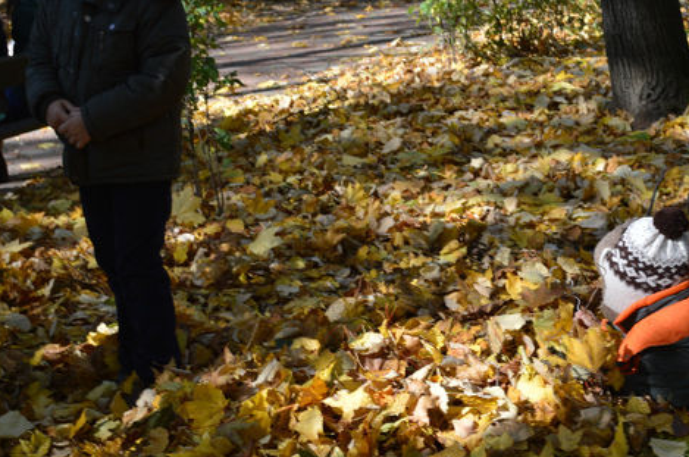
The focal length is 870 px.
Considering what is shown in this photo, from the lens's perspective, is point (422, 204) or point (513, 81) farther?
point (513, 81)

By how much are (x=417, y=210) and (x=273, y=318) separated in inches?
51.4

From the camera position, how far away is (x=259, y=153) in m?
6.05

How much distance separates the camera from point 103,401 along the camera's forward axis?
3.14 m

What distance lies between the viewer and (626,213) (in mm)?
4271

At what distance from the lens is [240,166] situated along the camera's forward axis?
5.80m

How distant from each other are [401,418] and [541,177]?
253 centimetres

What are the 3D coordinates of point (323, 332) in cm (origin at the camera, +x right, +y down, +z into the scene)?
(-8, 41, 338)

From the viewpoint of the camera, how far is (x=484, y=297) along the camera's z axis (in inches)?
140

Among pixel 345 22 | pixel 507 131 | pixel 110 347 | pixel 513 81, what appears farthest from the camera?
pixel 345 22

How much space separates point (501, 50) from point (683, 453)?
579cm

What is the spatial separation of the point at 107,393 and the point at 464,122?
3.64 metres

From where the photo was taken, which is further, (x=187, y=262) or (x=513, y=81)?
(x=513, y=81)

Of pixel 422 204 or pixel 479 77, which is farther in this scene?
pixel 479 77

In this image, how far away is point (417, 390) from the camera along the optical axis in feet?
9.41

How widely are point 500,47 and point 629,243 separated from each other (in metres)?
5.43

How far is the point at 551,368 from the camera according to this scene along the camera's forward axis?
2.90 metres

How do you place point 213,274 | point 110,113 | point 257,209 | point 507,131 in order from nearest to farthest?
point 110,113, point 213,274, point 257,209, point 507,131

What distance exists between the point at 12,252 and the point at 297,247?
1.42 m

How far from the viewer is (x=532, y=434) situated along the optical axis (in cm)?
259

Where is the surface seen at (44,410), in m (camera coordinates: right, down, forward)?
(-1.06, 0.64, 3.07)

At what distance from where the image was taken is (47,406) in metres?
3.11

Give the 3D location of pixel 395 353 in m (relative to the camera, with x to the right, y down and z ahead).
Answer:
(0.19, 0.46, 3.20)
